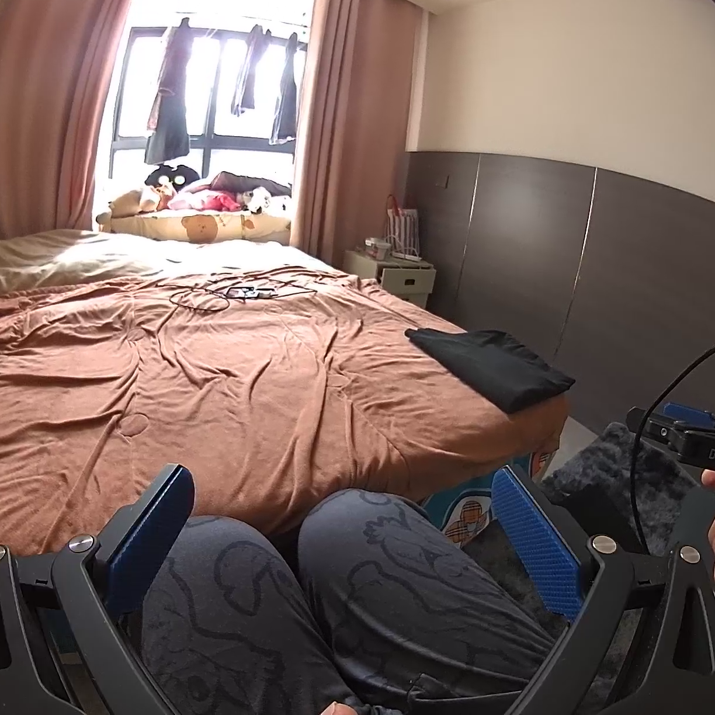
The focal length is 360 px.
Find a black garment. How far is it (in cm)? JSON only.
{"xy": [507, 373], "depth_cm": 68.9}
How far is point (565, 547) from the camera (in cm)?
6.9
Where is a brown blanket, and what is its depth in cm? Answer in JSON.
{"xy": [299, 397], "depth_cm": 59.1}
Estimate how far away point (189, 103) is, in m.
1.841
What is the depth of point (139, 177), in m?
1.992
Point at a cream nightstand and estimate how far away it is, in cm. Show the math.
Pixel: (410, 281)
Endpoints: (349, 250), (432, 288)
Size in pixels = √((432 - 349)² + (288 - 250)²) = 91 px
Physical size ≈ 53.0 cm
Distance from the camera = focal length · physical size / size in pixels = 360 · 53.0 / 91 = 209.7 cm
